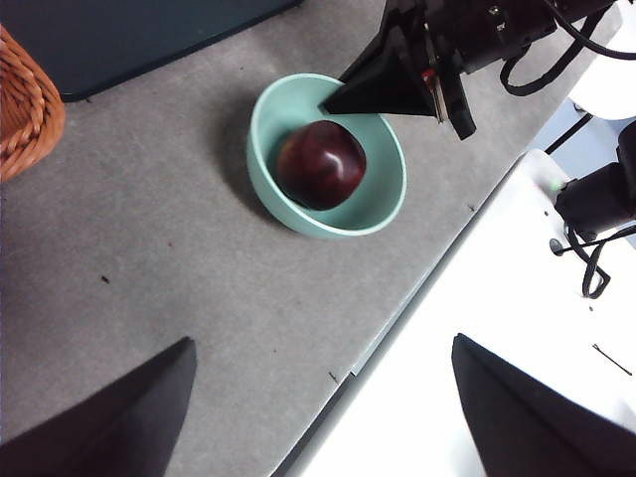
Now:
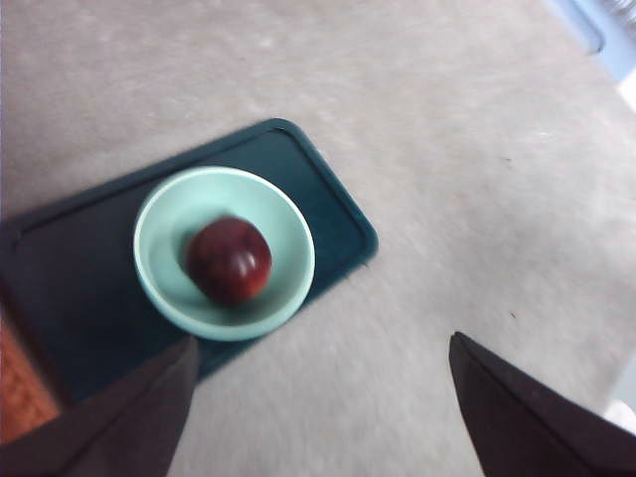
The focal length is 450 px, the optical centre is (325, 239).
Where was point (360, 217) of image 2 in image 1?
out of view
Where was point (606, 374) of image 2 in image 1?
[528, 126]
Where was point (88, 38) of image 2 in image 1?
out of view
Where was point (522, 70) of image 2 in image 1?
out of view
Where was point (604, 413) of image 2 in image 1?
[527, 155]
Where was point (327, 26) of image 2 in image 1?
out of view
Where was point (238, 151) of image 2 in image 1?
out of view
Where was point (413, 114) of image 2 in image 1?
out of view
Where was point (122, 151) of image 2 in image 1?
out of view
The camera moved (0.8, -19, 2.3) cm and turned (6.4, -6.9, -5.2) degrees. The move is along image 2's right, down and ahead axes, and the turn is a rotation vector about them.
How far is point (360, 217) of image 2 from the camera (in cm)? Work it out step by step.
In image 1: out of view, so can't triangulate
Depth by eye ~ 42.7 cm
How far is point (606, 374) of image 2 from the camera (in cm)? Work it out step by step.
In image 1: (528, 126)
Lens distortion: small
Corrected for the turn = (528, 126) rotated by (-6.4, 6.9, 5.2) degrees = (600, 195)
Disparity in y = 195 - 374 = -179 px
Pixels from centre = 195 - 239 = -44 px
Depth = (focal length * move down - pixels from centre * move ahead) / disparity = (450 * (-19) - (-44) * 2.3) / (-179) = (-8550 - (-101.2)) / (-179) = -8448.8 / (-179) = 47.2 cm
